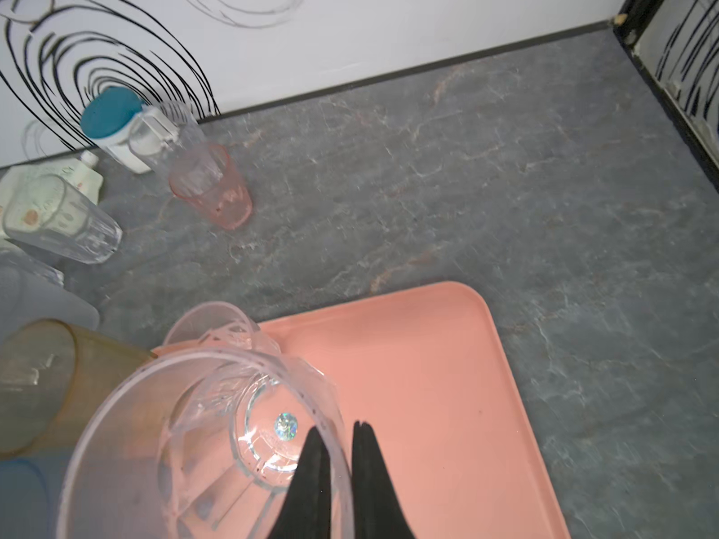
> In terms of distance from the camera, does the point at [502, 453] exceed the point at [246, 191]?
No.
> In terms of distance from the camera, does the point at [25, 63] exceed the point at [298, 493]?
Yes.
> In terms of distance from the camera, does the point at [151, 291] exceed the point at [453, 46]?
No.
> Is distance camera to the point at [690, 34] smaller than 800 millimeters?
Yes.
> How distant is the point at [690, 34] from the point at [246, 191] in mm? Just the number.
568
